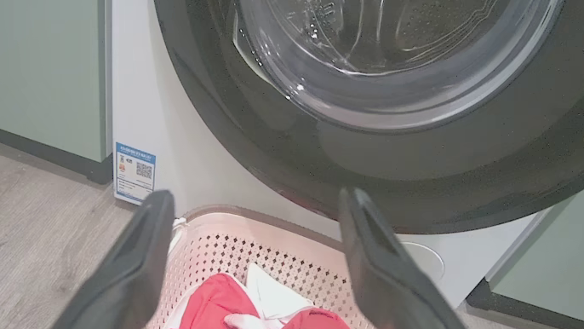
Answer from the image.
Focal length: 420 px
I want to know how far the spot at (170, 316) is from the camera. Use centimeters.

57.5 cm

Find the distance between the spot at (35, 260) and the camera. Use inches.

24.3 in

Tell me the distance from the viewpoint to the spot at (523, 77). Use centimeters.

44.2 cm

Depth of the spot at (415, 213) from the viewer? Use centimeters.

49.2 cm

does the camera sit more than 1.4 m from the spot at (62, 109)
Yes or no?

no

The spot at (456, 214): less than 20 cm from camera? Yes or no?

no

